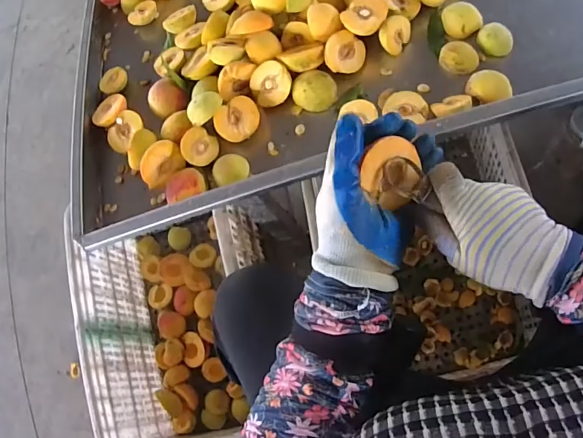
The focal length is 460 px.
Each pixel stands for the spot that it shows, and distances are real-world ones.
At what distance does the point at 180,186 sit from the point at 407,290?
52.5 cm

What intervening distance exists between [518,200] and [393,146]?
0.387 ft

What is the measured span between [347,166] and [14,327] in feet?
4.408

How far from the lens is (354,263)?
13.87 inches

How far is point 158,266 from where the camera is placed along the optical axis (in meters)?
1.076

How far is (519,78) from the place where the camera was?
585 millimetres

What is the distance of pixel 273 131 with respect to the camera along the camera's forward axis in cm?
67.1

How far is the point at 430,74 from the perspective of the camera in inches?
24.83

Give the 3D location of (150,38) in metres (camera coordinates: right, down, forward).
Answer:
(-0.286, -0.352, 0.830)

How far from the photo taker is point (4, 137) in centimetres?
160.2

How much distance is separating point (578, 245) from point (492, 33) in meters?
0.403

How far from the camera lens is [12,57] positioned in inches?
70.49

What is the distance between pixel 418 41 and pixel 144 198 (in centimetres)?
49.4

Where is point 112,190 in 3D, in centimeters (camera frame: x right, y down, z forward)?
(-30.0, -4.5, 72.4)

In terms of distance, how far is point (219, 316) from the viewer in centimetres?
54.8

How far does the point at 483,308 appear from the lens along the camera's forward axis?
88.0cm

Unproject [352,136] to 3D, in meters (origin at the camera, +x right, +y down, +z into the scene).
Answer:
(0.049, -0.066, 0.364)

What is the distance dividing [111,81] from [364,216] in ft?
2.035
